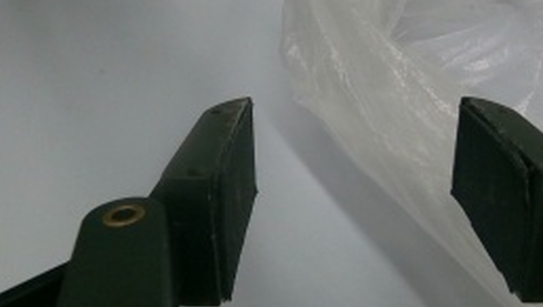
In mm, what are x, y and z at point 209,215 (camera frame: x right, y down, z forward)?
(-9, 9, 73)

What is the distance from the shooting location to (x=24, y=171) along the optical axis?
216 mm

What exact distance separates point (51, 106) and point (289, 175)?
12.7 cm

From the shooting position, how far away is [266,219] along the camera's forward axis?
0.170 metres

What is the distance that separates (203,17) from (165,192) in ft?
0.561

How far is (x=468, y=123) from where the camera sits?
0.285 ft

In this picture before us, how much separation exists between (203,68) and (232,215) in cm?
14.2

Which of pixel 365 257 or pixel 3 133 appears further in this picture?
pixel 3 133

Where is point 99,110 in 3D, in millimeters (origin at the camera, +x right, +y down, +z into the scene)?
(-77, -20, 219)

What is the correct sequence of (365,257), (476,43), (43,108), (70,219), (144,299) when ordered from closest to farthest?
(144,299)
(365,257)
(476,43)
(70,219)
(43,108)

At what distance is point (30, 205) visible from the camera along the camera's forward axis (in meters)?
0.206

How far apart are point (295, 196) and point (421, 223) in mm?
46

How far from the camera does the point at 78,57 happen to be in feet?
0.789

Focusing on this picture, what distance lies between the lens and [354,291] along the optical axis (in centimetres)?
15.0

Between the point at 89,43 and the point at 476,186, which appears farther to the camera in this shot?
the point at 89,43

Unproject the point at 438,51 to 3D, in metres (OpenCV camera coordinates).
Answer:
(0.069, -0.042, 0.179)

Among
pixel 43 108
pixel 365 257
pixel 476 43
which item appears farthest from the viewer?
pixel 43 108

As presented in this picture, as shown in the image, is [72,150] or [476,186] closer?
[476,186]

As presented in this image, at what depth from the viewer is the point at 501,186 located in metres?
0.075

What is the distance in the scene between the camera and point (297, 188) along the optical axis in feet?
0.563

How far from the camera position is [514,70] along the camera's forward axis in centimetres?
16.5

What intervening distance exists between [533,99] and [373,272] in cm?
8.6

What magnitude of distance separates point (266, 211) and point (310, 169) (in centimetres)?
2.2
